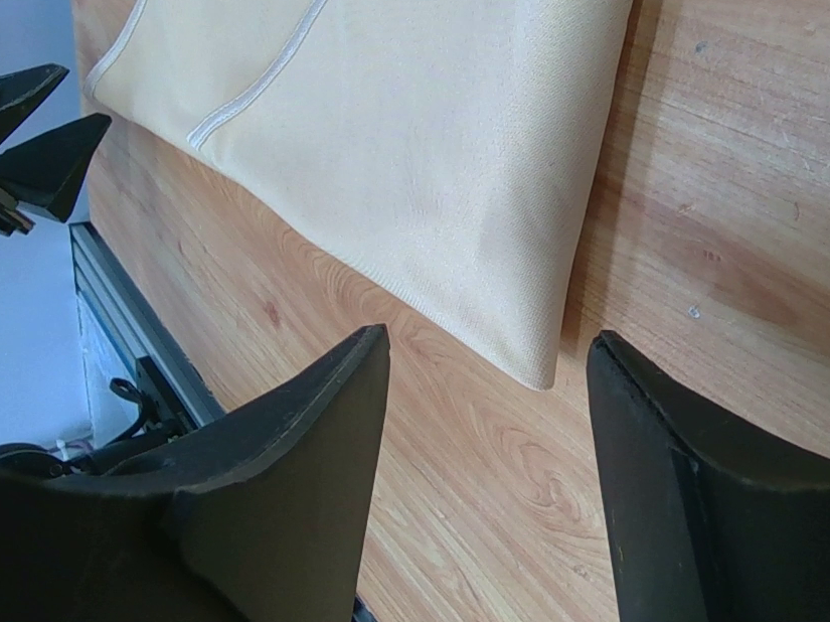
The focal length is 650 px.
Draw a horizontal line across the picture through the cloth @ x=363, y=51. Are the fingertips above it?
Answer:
No
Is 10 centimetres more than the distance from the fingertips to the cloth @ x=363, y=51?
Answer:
No
